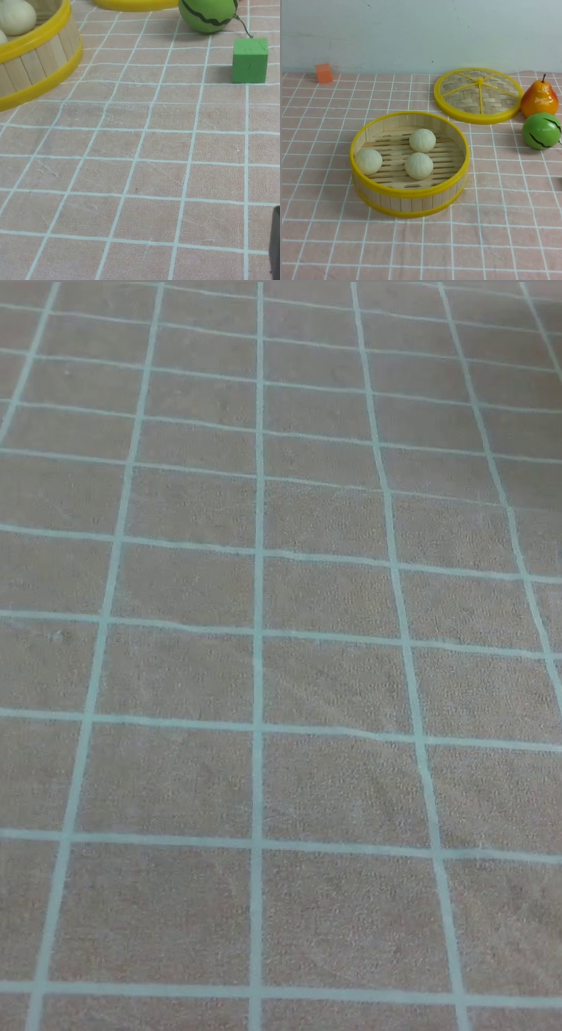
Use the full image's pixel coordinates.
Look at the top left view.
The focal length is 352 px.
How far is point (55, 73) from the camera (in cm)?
41.2
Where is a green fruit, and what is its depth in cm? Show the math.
Position in the image: (209, 13)
Edges: (181, 17), (235, 17)
Apparent span = 235 - 181 = 54 px
Physical span ~ 7.0 cm
Distance = focal length * physical span / apparent span = 352 * 7.0 / 54 = 45.6 cm
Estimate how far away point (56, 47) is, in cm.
40.5
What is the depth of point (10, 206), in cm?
29.1
